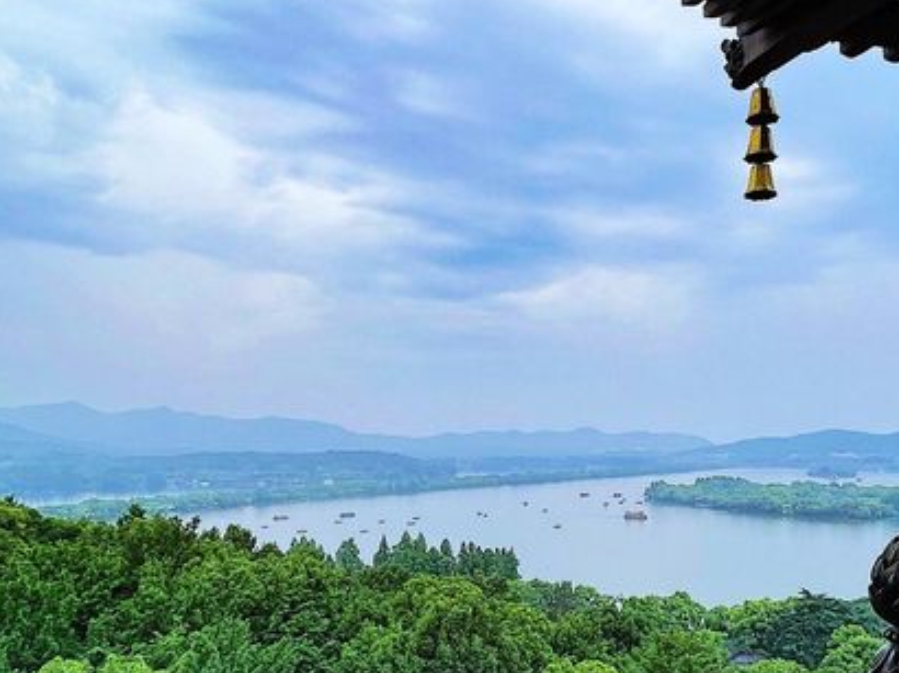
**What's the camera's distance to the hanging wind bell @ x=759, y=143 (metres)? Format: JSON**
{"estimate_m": 4.791}

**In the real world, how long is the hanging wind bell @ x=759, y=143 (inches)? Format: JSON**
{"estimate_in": 22.8}

